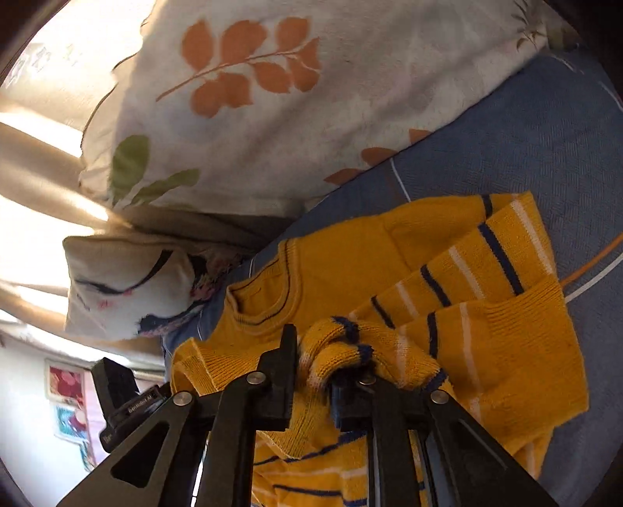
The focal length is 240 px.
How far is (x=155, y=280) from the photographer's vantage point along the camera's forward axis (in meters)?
0.26

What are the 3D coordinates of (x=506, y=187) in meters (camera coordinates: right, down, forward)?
(0.125, -0.051, 0.106)

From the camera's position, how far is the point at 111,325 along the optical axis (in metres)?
0.28

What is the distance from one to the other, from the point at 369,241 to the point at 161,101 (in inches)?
6.48

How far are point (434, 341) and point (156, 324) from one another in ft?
1.32

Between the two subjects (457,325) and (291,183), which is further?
(291,183)

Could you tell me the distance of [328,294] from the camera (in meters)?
0.18

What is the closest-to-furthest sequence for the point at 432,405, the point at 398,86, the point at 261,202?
the point at 432,405 < the point at 398,86 < the point at 261,202

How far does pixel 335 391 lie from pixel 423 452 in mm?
40

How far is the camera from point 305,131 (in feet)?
0.47

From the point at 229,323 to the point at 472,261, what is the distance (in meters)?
0.27

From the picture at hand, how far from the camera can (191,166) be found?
150mm

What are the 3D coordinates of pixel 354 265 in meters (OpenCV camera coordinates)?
(0.032, -0.002, 0.167)

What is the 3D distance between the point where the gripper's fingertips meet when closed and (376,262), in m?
0.07

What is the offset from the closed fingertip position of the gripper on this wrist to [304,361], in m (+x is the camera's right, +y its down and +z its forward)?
(-0.003, 0.002, -0.037)

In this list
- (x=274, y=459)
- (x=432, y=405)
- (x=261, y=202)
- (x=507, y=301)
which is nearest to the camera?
(x=432, y=405)

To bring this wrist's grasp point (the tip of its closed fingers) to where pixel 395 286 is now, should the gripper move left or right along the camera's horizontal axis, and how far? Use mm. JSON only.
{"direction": "right", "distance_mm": 50}

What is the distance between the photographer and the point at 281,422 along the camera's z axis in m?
0.07

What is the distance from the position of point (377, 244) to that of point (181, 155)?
0.15 metres

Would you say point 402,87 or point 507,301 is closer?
point 507,301

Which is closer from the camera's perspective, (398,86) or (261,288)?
(398,86)

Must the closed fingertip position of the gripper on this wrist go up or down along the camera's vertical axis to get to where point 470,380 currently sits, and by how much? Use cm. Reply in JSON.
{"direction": "down", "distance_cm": 1.9}

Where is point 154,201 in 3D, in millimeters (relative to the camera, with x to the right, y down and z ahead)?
(-142, -62, 182)

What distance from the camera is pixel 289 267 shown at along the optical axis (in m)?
0.21

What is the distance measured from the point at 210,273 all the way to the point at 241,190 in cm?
18.3

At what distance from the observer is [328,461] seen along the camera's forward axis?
12.0cm

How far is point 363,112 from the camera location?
13.3cm
